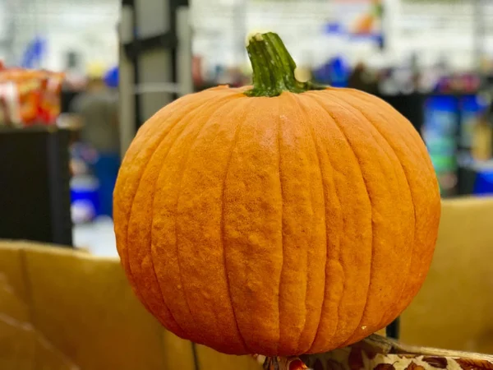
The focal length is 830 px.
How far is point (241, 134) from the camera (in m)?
0.750
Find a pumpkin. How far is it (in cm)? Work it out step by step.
Location: (277, 213)
Opposite edges: (114, 218), (440, 208)
Apparent size = sqrt((440 - 114)^2 + (218 - 208)^2) = 326 px
Actual size ≈ 29.4 cm
Distance from the camera = focal length * actual size / apparent size = 830 * 29.4 / 326 = 74.9 cm
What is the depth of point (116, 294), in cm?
89.0
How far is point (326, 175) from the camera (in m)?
0.746
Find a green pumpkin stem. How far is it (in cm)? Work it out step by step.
Location: (273, 67)
Opposite edges: (251, 36), (297, 93)
Apparent size = sqrt((297 - 251)^2 + (93 - 36)^2) = 73 px
Actual size ≈ 6.8 cm
Distance from the camera = focal length * actual size / apparent size = 830 * 6.8 / 73 = 77.3 cm
